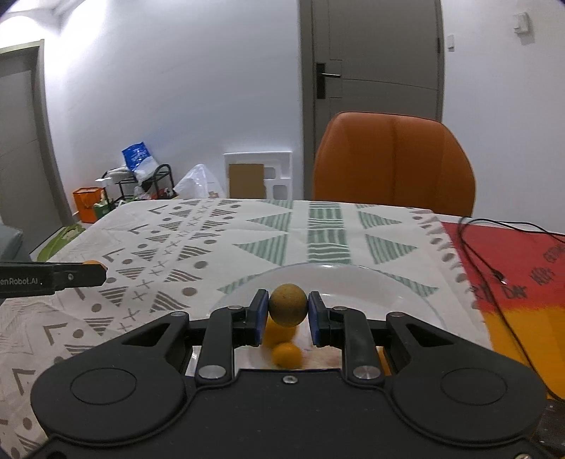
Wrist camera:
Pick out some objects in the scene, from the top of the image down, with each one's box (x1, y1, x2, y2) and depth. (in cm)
1. gray door: [313, 0, 443, 148], 126.0 cm
2. brown leather chair: [313, 112, 475, 216], 67.5 cm
3. blue and white bag: [122, 142, 159, 183], 167.2 cm
4. brown cardboard piece: [228, 163, 266, 199], 173.3 cm
5. black metal rack: [102, 163, 176, 208], 181.7 cm
6. white plastic bag: [173, 164, 226, 199], 161.2 cm
7. white plastic bag: [133, 186, 152, 200], 175.1 cm
8. orange box: [73, 187, 103, 223], 192.5 cm
9. white plate: [210, 263, 445, 371], 24.8 cm

